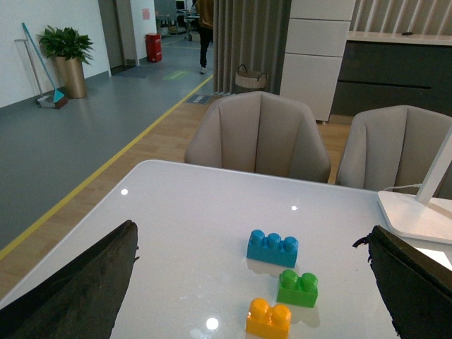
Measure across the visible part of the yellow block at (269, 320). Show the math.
True size ≈ 6.1 cm
Endpoints: (247, 314), (289, 325)
Size in pixels = sqrt((289 - 247)^2 + (325 - 314)^2) = 43 px
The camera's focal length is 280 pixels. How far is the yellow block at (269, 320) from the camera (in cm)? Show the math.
Depth = focal length * true size / size in pixels = 280 * 6.1 / 43 = 39.7 cm
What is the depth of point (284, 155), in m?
0.916
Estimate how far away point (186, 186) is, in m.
0.801
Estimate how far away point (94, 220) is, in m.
0.658
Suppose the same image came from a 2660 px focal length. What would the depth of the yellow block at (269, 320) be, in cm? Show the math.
Depth = focal length * true size / size in pixels = 2660 * 6.1 / 43 = 377.3 cm
